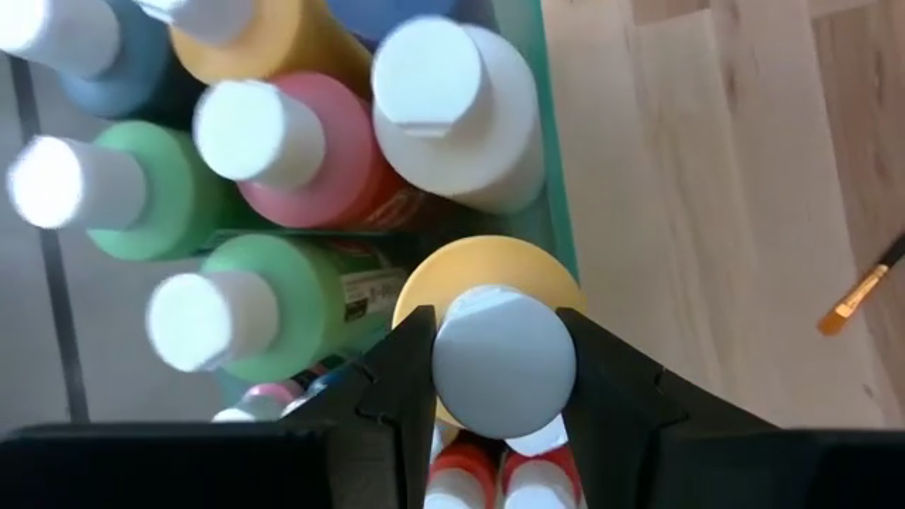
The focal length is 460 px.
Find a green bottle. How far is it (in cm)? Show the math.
Pixel: (284, 303)
Opposite edges: (270, 380), (280, 237)
Apparent span = sqrt((280 - 270)**2 + (380 - 237)**2) = 143 px
True span ~ 4.7 cm
Distance from the camera = focal length * true span / apparent span = 460 * 4.7 / 143 = 15.1 cm
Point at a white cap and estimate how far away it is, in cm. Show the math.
Pixel: (77, 185)
Opposite edges: (77, 142), (77, 225)
Apparent span = 225 - 142 = 83 px
True span ~ 2.4 cm
Distance from the camera = focal length * true span / apparent span = 460 * 2.4 / 83 = 13.3 cm
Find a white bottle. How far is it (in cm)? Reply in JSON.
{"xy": [457, 118], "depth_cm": 10.5}
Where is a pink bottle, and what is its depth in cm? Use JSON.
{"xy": [284, 132], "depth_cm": 11.5}
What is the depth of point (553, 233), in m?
0.259
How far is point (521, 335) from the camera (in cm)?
8.5
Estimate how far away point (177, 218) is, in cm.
15.4
